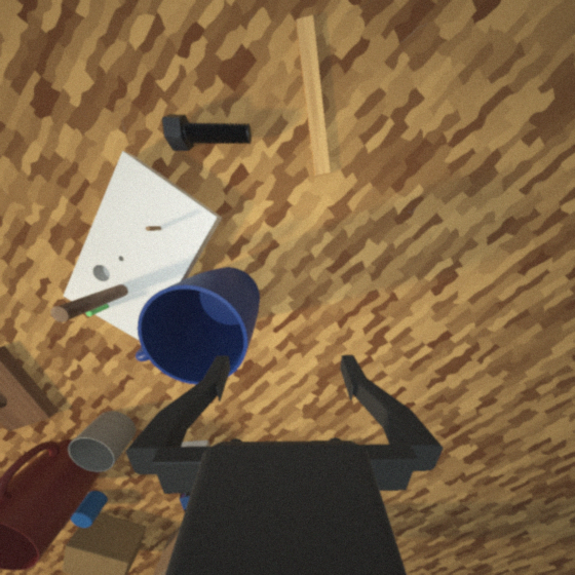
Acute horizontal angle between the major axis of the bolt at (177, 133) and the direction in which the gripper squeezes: 1°
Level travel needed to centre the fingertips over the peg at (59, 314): 186 mm
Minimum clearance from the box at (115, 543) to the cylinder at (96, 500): 22 mm
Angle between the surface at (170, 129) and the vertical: 90°
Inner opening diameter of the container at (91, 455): 56 mm
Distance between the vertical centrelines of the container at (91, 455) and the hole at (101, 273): 238 mm
